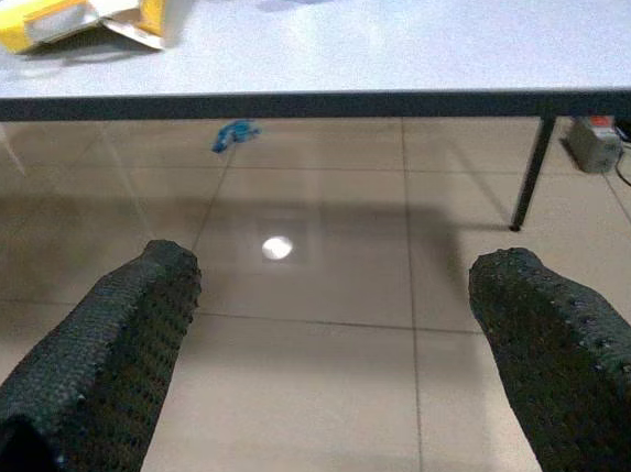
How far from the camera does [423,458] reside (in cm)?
77.3

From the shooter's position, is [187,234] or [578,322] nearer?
[578,322]

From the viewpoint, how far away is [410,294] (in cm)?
98.6

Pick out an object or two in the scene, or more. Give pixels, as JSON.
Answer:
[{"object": "small blue scrap", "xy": [239, 134]}]

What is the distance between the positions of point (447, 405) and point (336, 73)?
0.74 metres

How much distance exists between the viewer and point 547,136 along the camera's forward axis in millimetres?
981

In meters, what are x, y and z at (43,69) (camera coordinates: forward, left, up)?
(0.286, 0.179, 0.109)

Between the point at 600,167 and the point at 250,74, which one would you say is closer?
the point at 250,74

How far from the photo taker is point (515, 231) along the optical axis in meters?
1.09

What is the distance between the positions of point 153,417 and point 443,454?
816 millimetres

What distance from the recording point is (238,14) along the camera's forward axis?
0.32 metres

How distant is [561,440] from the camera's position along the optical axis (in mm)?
72

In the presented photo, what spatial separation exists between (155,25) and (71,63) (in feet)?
0.20

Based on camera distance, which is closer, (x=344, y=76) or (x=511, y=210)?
(x=344, y=76)

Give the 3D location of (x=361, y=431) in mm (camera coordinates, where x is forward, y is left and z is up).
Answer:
(805, -82, -349)

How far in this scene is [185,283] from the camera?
0.09 metres

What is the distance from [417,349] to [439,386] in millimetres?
82

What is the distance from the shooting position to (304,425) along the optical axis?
815 mm
